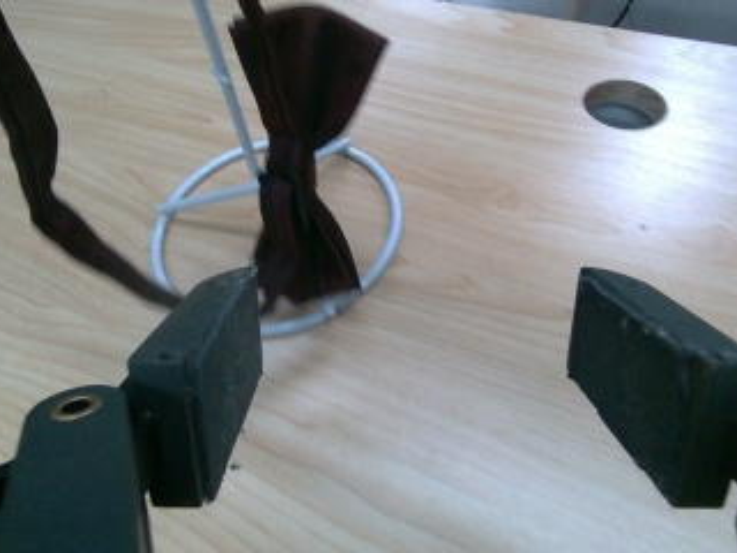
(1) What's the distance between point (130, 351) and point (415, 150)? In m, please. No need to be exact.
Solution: 0.19 m
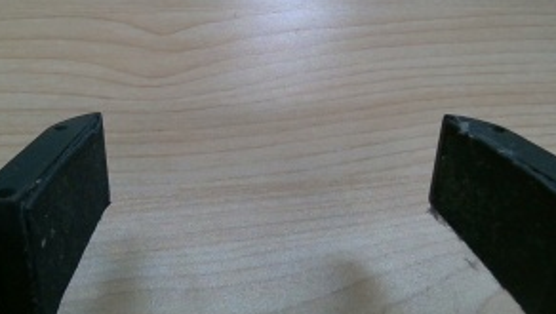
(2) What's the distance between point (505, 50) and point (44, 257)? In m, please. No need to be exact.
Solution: 0.19 m
